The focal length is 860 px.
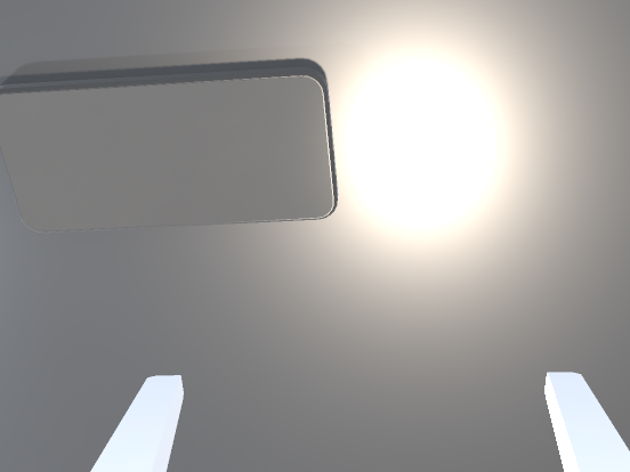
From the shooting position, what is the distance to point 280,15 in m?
0.35

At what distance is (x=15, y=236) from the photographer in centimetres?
41.1

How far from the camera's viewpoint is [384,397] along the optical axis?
447 mm

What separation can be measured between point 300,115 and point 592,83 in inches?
4.85

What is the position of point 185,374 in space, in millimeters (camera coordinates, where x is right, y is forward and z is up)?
(-67, 448, -72)

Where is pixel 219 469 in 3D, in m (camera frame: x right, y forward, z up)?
(-0.053, 0.481, -0.130)

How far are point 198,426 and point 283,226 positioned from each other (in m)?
0.14

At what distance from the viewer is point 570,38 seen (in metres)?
0.34

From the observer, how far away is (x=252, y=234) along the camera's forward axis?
0.40m

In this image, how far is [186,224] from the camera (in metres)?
0.39

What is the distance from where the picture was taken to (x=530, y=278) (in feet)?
1.32

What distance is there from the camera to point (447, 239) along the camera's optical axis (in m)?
0.40

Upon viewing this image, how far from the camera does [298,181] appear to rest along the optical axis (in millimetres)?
377

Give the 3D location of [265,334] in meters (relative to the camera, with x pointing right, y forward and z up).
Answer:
(-0.025, 0.431, -0.049)
